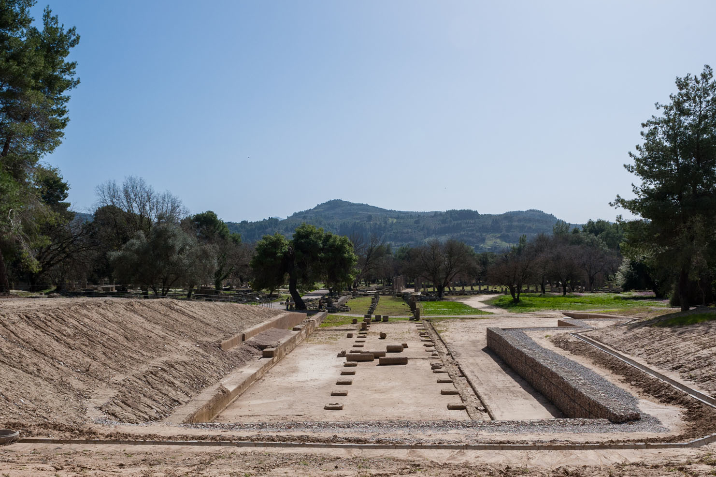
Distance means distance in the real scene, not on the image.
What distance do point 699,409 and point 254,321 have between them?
68.2 feet

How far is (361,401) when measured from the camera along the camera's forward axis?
14.8m

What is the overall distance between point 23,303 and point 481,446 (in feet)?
49.7

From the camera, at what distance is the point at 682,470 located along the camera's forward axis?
6.88 meters

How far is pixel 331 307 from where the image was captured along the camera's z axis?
144 feet

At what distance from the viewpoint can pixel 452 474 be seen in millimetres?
6792

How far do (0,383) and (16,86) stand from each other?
16.2 meters

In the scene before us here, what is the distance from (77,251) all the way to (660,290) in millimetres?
44358

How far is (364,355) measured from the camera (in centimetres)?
2146

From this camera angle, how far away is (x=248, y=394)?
16.0 meters

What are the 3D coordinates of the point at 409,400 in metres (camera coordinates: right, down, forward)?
(1.44, 4.55, 14.83)

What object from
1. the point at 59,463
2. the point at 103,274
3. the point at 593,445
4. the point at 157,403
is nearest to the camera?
the point at 59,463

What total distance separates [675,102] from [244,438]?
22876mm

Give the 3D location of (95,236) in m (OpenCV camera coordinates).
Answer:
(-22.87, -0.13, 46.99)

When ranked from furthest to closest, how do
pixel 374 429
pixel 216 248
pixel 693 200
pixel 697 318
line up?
pixel 216 248 → pixel 693 200 → pixel 697 318 → pixel 374 429

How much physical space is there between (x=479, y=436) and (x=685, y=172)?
1871 centimetres

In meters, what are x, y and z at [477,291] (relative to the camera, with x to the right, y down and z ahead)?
(14.79, 6.71, 66.42)

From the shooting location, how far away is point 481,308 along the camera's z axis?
45.2 meters

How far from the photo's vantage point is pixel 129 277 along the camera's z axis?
109ft

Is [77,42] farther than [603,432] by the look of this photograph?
Yes

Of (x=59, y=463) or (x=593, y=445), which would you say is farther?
(x=593, y=445)

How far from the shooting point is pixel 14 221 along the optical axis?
2094cm
